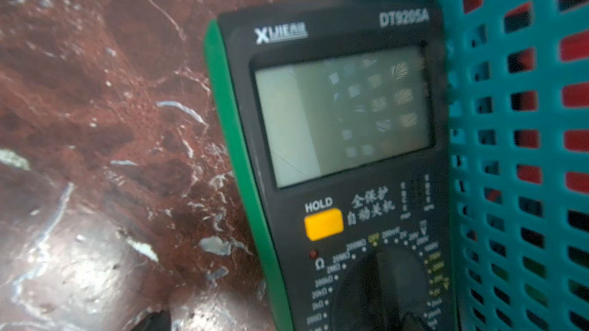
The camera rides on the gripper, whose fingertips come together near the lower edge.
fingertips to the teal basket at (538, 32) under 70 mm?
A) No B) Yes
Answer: A)
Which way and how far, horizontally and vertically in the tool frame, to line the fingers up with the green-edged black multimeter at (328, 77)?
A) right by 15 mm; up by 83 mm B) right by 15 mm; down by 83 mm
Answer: A)
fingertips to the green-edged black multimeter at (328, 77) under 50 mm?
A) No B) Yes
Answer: A)
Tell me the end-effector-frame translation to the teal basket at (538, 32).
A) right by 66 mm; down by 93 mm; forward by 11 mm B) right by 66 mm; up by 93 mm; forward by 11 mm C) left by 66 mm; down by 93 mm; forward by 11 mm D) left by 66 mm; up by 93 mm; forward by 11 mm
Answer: B)
